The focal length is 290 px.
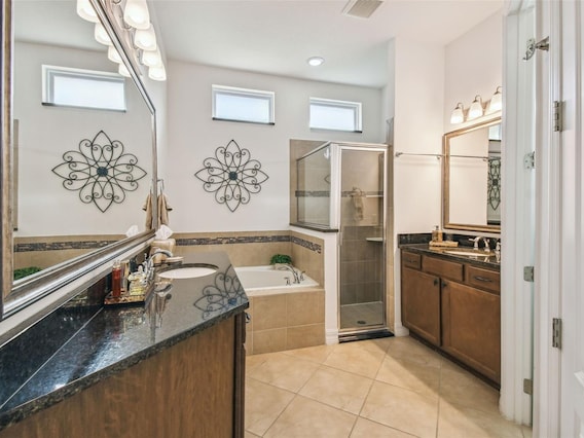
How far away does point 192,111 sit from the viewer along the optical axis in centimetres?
335

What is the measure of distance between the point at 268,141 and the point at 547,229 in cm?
298

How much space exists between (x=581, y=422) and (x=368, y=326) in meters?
2.23

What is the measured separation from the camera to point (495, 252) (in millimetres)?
2330

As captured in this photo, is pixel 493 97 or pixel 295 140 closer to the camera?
pixel 493 97

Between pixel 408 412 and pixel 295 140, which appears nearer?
pixel 408 412

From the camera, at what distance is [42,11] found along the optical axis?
835 mm

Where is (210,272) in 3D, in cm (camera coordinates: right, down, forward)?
(-50, 33, 178)

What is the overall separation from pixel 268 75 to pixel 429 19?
1.82 metres

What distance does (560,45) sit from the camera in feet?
2.86

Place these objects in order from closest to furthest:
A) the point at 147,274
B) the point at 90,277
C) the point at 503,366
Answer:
1. the point at 90,277
2. the point at 147,274
3. the point at 503,366

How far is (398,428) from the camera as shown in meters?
1.63

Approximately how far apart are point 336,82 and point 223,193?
2059mm

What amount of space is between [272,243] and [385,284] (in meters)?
1.41

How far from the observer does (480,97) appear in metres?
2.54

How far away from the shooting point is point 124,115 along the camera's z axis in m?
1.52

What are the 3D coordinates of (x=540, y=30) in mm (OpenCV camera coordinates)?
(957, -727, 1118)

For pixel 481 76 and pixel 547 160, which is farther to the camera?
pixel 481 76

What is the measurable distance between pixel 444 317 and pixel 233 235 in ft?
7.65

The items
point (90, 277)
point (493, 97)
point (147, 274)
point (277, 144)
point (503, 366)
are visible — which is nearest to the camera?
point (90, 277)

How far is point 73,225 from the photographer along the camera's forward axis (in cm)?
102

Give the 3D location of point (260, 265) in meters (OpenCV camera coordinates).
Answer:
(-0.38, 0.57, 3.59)

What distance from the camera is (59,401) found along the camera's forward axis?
2.00 ft
